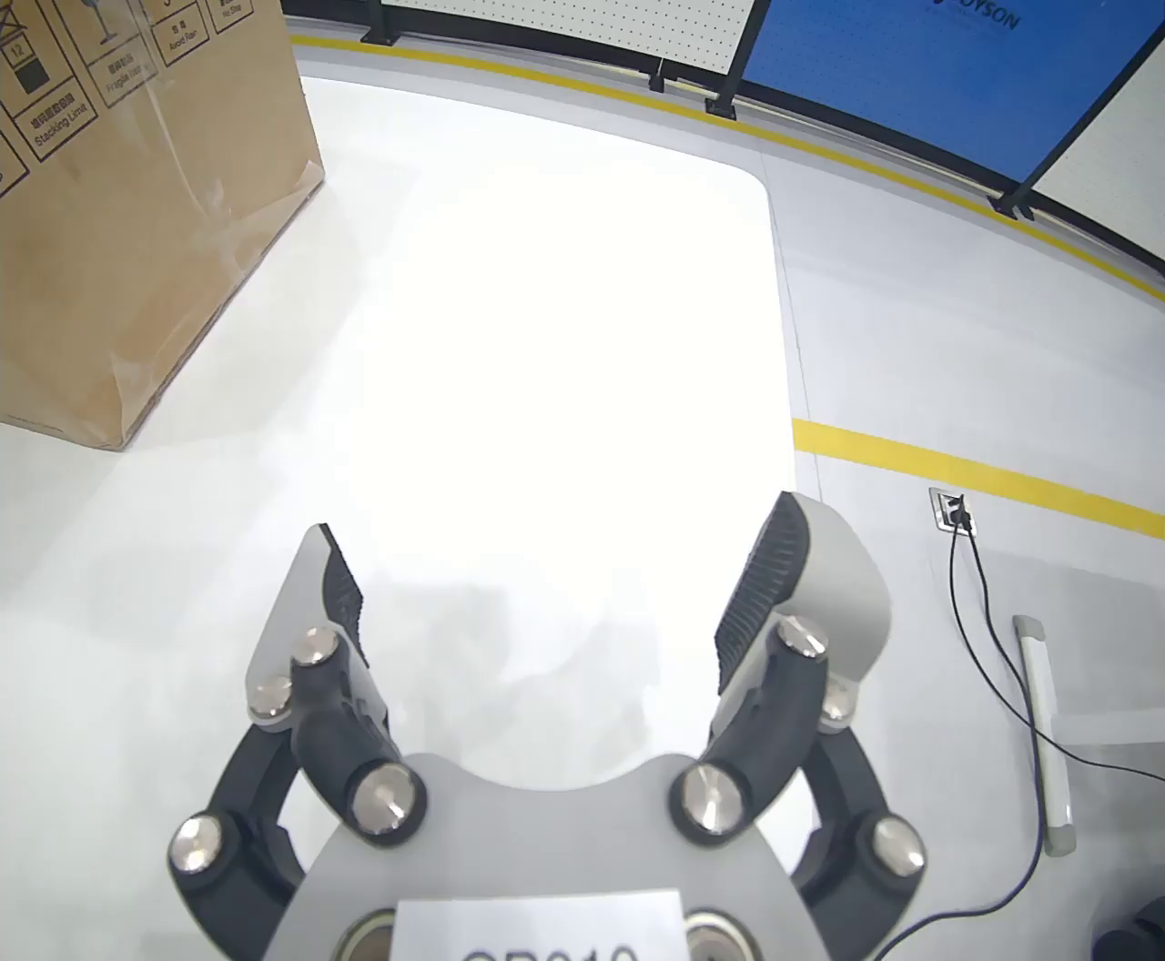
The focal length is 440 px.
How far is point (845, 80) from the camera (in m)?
1.667
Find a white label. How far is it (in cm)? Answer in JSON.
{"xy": [641, 925], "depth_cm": 4.6}
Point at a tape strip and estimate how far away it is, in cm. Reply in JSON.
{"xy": [815, 439], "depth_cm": 101.7}
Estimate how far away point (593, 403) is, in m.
0.244
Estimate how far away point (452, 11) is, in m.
1.650
